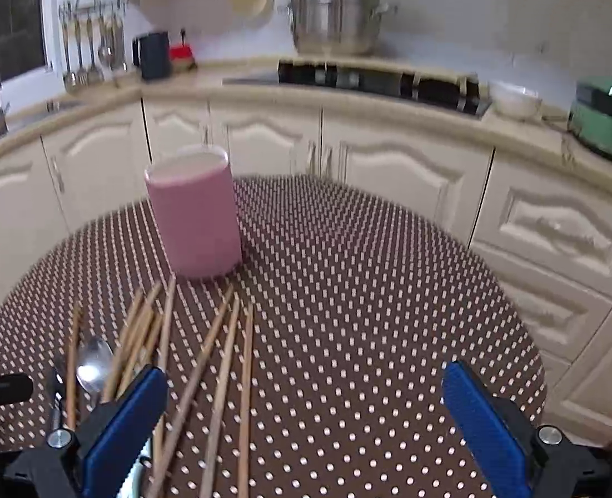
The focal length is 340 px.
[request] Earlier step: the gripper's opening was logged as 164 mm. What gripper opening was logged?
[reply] The logged gripper opening was 164 mm.
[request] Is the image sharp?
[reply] No, the image looks somewhat soft and blurry.
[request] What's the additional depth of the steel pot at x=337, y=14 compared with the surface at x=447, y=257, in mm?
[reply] Roughly 468 millimetres.
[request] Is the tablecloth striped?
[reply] No, the tablecloth has a pattern of light dots on a dark brown background.
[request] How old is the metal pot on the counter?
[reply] The photo can't show how old the pot is.
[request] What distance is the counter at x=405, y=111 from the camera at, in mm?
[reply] Roughly 661 millimetres.
